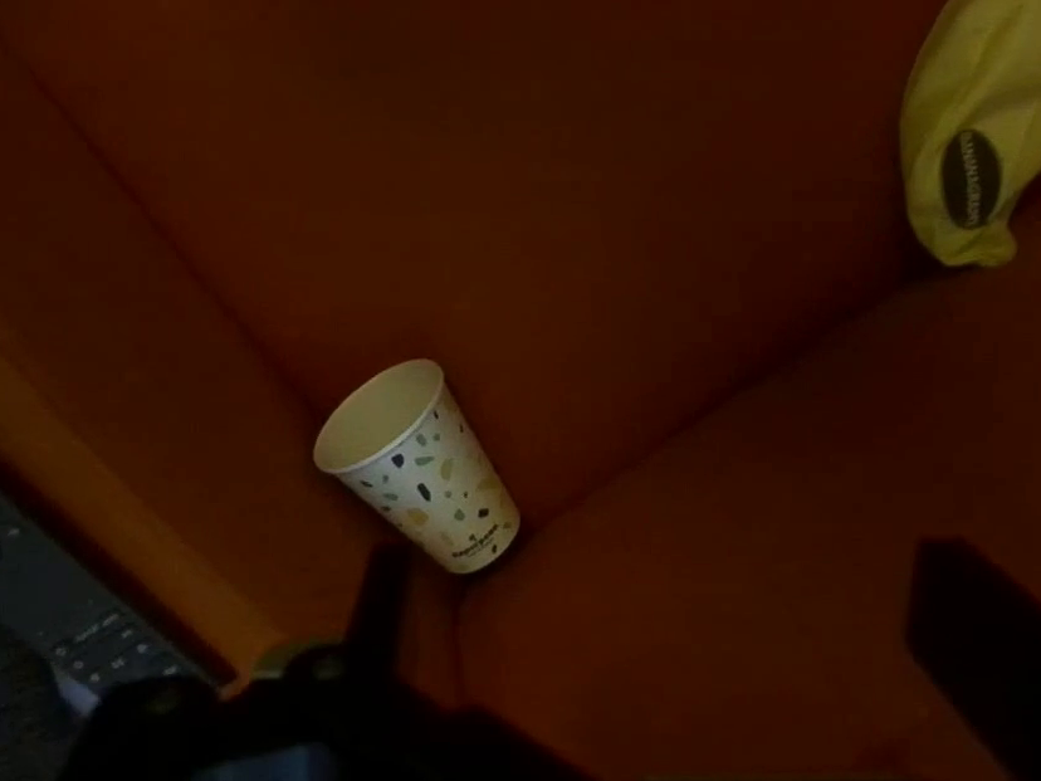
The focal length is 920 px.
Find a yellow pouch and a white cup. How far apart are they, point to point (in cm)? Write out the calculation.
Yellow pouch: at (1018, 82), depth ≈ 47.7 cm
White cup: at (440, 484), depth ≈ 51.5 cm
Offset in the image plane ≈ 36.7 cm
Depth offset = 51.5 - 47.7 = 3.8 cm
Straight-line distance = √(offset in the image plane² + depth offset²) = √(36.7² + 3.8²) = 36.9 cm
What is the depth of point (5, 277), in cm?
36.5
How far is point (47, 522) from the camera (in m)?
0.358
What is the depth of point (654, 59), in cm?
49.2
